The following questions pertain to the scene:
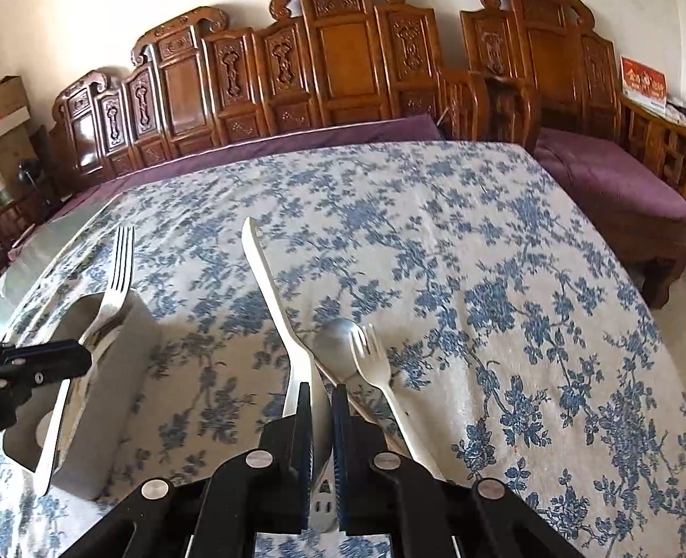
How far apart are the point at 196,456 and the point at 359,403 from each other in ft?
0.430

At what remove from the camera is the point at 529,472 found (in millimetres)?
170

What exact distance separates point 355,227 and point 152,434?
1.047 ft

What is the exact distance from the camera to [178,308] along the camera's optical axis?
1.118 feet

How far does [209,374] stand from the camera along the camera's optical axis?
0.880 ft

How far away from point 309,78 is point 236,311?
113.9 centimetres

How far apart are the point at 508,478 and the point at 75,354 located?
27.4cm

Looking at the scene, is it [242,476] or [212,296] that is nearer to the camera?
[242,476]

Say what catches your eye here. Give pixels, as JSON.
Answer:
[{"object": "white plastic spoon", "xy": [269, 283]}]

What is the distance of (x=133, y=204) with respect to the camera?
0.635 m

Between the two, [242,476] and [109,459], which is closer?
[242,476]

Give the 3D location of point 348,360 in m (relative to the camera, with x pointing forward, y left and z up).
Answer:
(0.258, -0.004, -0.064)

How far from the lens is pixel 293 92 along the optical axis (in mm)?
1157

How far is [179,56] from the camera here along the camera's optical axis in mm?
1102

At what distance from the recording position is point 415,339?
0.270 m

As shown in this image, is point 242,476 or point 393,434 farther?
point 393,434

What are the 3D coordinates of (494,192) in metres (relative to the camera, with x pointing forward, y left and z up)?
(0.446, -0.223, 0.131)

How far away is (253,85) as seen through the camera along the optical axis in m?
1.156
